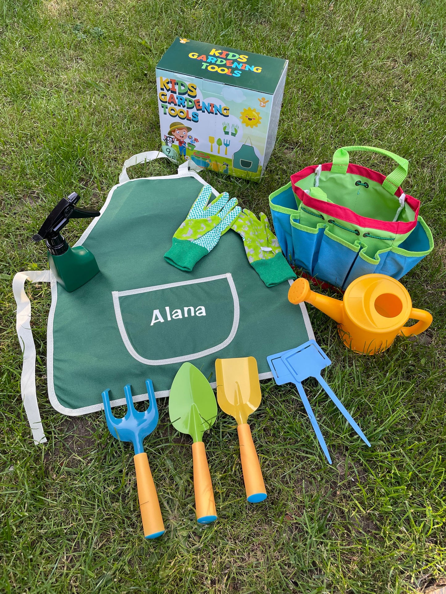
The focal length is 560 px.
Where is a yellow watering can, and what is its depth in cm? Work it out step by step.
Pixel: (367, 311)
Edge pixels: (288, 294), (429, 324)
Size in the image = √((429 − 288)² + (324 − 294)²) = 144 px
Real size ≈ 20.0 cm
Depth = focal length × real size / size in the image = 560 × 20.0 / 144 = 77.8 cm
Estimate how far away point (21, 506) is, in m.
0.696
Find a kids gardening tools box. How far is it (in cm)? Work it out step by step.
Pixel: (220, 106)
Edge pixels: (175, 40), (263, 169)
Size in the image = √((263 − 175)² + (169 − 40)²) = 156 px
Real size ≈ 25.4 cm
Depth = focal length × real size / size in the image = 560 × 25.4 / 156 = 91.2 cm
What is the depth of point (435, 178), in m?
1.007
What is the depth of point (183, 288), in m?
0.851
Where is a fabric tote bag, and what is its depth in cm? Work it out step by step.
Pixel: (350, 219)
Edge pixels: (270, 208), (431, 234)
Size in the image = √((431 − 270)² + (234 − 208)²) = 163 px
Real size ≈ 23.4 cm
Depth = focal length × real size / size in the image = 560 × 23.4 / 163 = 80.4 cm
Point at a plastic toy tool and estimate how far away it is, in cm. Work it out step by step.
Pixel: (195, 423)
Edge pixels: (186, 363), (208, 523)
Size in the image = √((208 − 186)² + (523 − 363)²) = 162 px
Real size ≈ 21.5 cm
Depth = focal length × real size / size in the image = 560 × 21.5 / 162 = 74.3 cm
